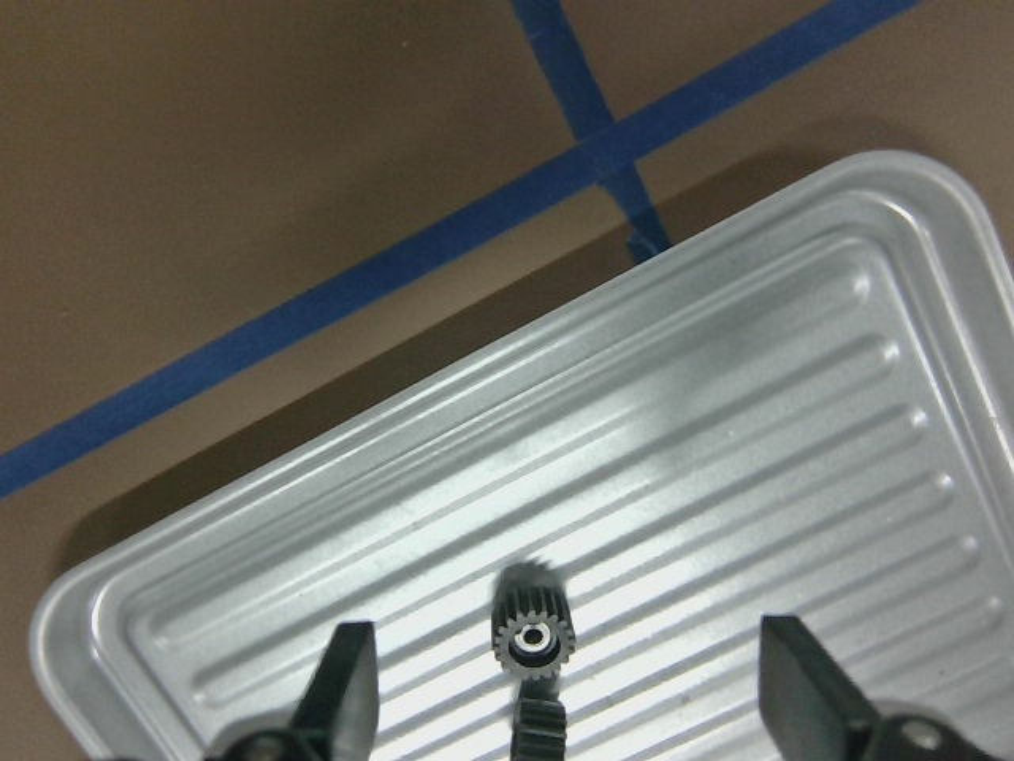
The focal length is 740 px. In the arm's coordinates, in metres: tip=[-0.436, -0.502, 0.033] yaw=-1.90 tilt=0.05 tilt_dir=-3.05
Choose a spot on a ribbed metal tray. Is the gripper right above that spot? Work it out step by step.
Ribbed metal tray: at (758, 427)
Spot straight below the gripper: (551, 574)
Gap right in the picture ~ 0.053 m
Gap up in the picture ~ 0.039 m
Picture right, in the arm's axes = (cos(yaw), sin(yaw)) = (cos(-1.90), sin(-1.90)) = (-0.323, -0.946)
Picture up, in the arm's axes = (-sin(yaw), cos(yaw)) = (0.946, -0.323)
Move = gap right * picture right + gap up * picture up = 0.053 * (-0.323, -0.946) + 0.039 * (0.946, -0.323) = (0.020, -0.063) m
Target = tip + move = (-0.436, -0.502) + (0.020, -0.063) = (-0.416, -0.565) m
Distance to move = sqrt(0.020**2 + (-0.063)**2) = 0.066 m
Lined up (within 0.02 m)? 0.066 >= 0.02, so no
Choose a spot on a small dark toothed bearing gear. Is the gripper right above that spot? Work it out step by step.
Small dark toothed bearing gear: at (533, 630)
Spot straight below the gripper: (551, 574)
Gap right in the picture ~ -0.006 m
Gap up in the picture ~ -0.014 m
Picture right, in the arm's axes = (cos(yaw), sin(yaw)) = (cos(-1.90), sin(-1.90)) = (-0.323, -0.946)
Picture up, in the arm's axes = (-sin(yaw), cos(yaw)) = (0.946, -0.323)
Move = gap right * picture right + gap up * picture up = -0.006 * (-0.323, -0.946) + (-0.014) * (0.946, -0.323) = (-0.011, 0.010) m
Target = tip + move = (-0.436, -0.502) + (-0.011, 0.010) = (-0.447, -0.492) m
Distance to move = sqrt((-0.011)**2 + 0.010**2) = 0.015 m
Lined up (within 0.02 m)? 0.015 < 0.02, so yes
